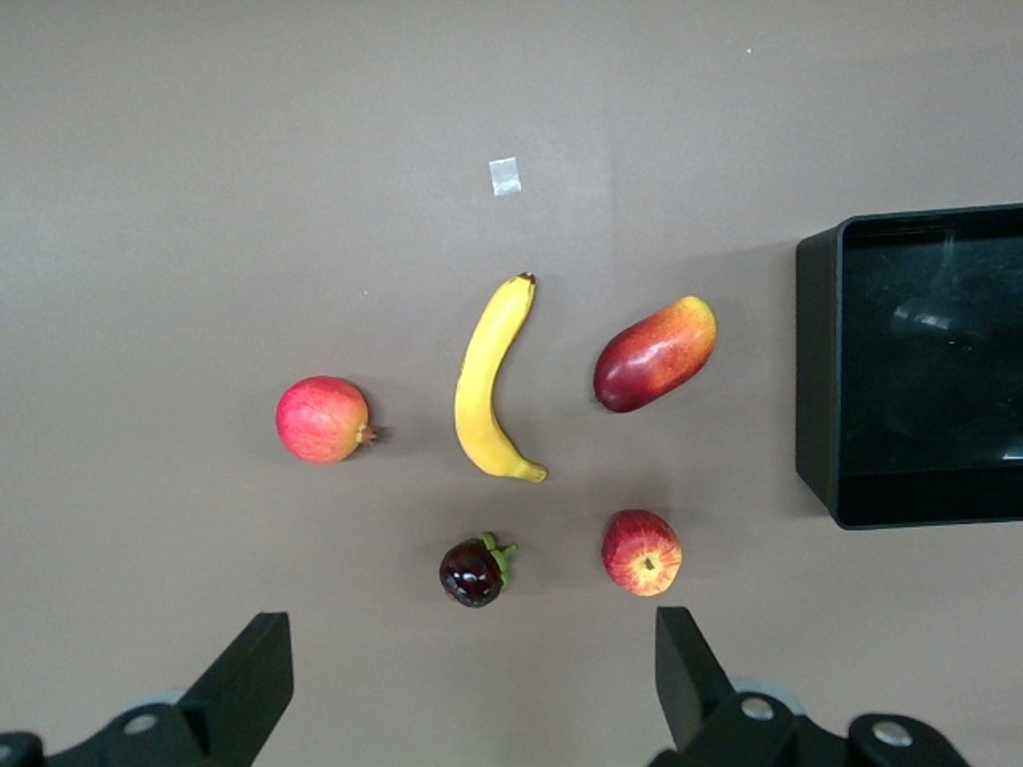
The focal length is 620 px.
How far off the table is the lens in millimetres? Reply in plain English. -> The camera is at 564 mm.
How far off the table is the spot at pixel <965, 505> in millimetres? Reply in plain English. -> Its height is 81 mm.
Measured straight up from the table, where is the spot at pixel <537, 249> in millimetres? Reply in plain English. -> It's 0 mm up.
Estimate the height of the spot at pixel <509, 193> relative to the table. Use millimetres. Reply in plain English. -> It's 0 mm up.
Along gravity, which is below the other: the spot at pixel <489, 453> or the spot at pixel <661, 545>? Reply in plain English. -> The spot at pixel <489, 453> is lower.
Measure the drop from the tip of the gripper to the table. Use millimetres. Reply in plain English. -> The drop is 414 mm.
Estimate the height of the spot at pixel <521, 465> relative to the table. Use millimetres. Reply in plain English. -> It's 19 mm up.
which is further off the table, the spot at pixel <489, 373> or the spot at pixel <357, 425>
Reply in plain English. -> It's the spot at pixel <357, 425>.
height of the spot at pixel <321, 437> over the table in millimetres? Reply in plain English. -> It's 66 mm up.
